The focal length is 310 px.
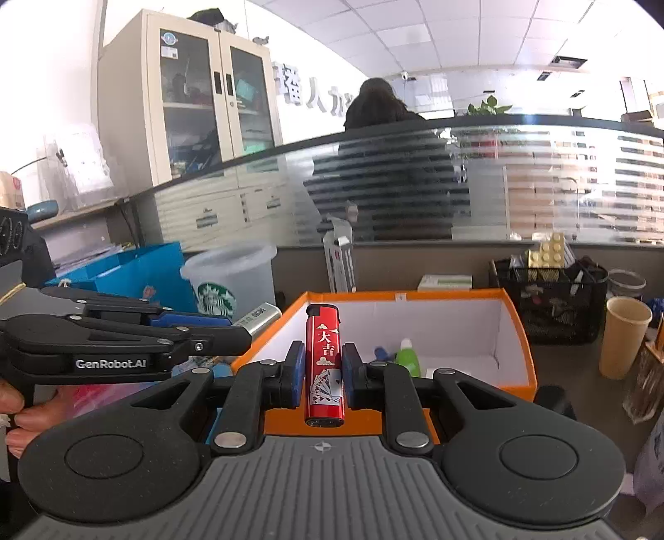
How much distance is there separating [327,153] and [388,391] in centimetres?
55.9

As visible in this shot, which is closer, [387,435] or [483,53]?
[387,435]

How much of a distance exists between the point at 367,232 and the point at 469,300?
26.6 centimetres

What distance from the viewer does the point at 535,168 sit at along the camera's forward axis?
401 mm

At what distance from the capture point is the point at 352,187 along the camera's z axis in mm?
573

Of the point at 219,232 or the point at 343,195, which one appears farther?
the point at 219,232

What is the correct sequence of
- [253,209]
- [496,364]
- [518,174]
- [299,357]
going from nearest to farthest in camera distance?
[299,357] < [496,364] < [518,174] < [253,209]

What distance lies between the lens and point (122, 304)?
175 millimetres

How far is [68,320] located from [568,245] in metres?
0.624

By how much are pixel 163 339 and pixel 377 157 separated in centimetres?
49.8

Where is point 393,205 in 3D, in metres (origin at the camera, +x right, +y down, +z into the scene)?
(0.133, -0.128, 0.547)

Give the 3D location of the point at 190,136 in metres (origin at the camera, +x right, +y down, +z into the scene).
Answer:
(-0.495, -0.531, 1.023)

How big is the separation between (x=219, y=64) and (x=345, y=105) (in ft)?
8.542

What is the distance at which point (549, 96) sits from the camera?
335.2 centimetres

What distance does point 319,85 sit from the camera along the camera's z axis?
2.731 metres

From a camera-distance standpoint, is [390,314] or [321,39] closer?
[390,314]

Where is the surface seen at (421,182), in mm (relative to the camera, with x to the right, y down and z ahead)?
(179, -164, 508)

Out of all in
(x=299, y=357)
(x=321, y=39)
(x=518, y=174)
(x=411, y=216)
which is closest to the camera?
(x=299, y=357)

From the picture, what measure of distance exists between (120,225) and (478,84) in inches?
202.25

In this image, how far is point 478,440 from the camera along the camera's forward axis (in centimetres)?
5.1

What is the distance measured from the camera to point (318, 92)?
8.892ft

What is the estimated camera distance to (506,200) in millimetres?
445

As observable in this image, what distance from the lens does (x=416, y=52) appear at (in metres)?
3.144
